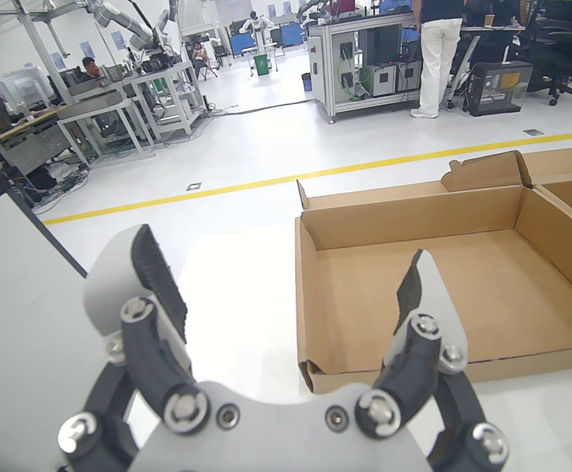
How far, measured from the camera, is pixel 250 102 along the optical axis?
168.94 inches

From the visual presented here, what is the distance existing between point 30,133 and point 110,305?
13.842ft

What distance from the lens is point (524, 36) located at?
2.432 metres

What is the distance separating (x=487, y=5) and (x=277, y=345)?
3610mm

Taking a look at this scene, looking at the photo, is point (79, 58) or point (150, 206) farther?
point (79, 58)

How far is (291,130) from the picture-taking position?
302.6cm

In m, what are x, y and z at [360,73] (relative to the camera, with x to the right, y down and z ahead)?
(0.876, -1.905, 2.980)

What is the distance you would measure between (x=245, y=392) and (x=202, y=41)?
6.954 metres

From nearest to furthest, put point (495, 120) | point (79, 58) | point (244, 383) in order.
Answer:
point (244, 383) → point (495, 120) → point (79, 58)

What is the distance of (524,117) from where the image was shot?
2.400 m

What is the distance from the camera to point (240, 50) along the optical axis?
5.936 metres

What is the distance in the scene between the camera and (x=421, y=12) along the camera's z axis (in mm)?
2113

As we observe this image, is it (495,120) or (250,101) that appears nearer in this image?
(495,120)

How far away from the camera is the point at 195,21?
473.1cm

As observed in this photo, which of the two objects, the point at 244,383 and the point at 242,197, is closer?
the point at 244,383

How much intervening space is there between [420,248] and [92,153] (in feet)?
15.048

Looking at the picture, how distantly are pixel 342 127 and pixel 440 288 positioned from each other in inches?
120.14

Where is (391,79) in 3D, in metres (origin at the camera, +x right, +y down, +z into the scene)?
(1.158, -1.728, 2.789)

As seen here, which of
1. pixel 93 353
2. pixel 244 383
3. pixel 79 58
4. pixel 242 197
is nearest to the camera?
pixel 244 383

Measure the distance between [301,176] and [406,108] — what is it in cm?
178.4

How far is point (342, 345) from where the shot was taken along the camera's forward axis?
0.275 m

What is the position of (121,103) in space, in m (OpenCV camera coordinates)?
(-2.019, -1.622, 3.027)

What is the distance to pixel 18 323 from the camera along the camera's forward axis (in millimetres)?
361
